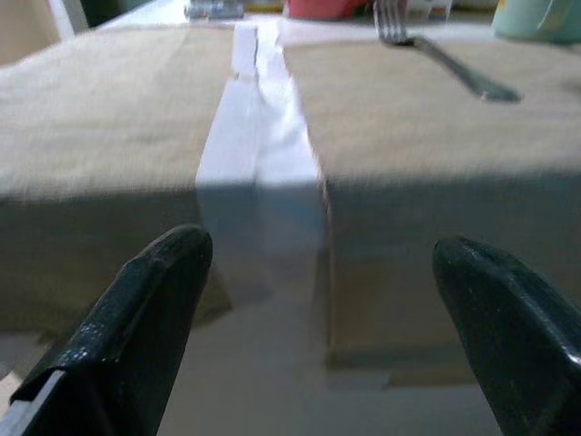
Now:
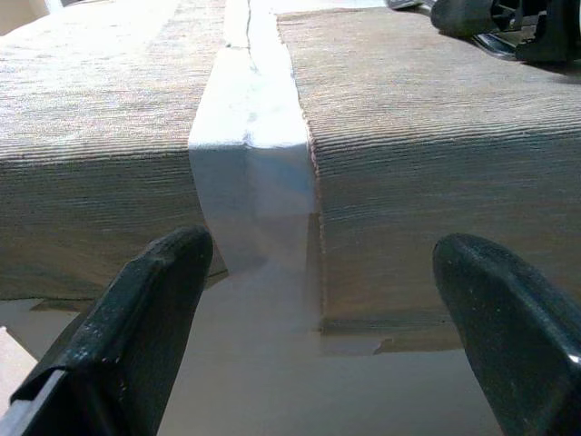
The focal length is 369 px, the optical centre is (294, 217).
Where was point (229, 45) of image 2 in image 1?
[237, 77]
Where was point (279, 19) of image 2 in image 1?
[285, 50]
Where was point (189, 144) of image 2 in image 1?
[197, 179]
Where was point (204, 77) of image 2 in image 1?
[212, 109]
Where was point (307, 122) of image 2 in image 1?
[318, 157]
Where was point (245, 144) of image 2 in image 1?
[254, 179]
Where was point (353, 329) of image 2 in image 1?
[359, 365]
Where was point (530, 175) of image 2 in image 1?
[545, 213]
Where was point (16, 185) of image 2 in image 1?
[18, 219]
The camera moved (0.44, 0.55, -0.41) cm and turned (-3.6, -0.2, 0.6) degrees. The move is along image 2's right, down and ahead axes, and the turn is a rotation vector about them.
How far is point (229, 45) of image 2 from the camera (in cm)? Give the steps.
Match in image 1: (237, 77)
Lens distortion: small
With the camera's turn undone = (237, 77) rotated by (3.6, 0.2, -0.6) degrees = (235, 51)
Parallax in x = 235 - 229 = 6 px, too small to triangulate
Depth by eye ≈ 24.1 cm
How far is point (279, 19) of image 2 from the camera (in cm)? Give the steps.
Match in image 1: (285, 50)
Lens distortion: small
With the camera's turn undone = (285, 50) rotated by (3.6, 0.2, -0.6) degrees = (284, 21)
Parallax in x = 284 - 279 = 5 px, too small to triangulate
Depth by eye ≈ 29.4 cm
